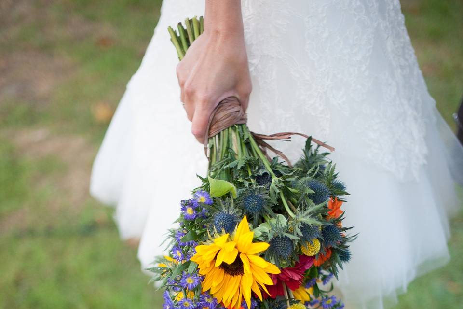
At what distance from the camera does the spiky thistle head seen at (225,217) appear (centimeters)?
=> 71.7
depth of the bundle of stems
[centimeters]
=> 81.3
How far into the scene is the brown ribbon wrap, counting from the camera (centimeters)?
=> 81.8
If you measured straight from the bundle of stems seen at (230,136) to the brown ribbon wrap seen at (239,117) with a ruler, what would you get (centimeters)?
=> 2.7
What's the range from the camera to the green flower stem seen at (271,174) (centimeters)?
=> 75.6
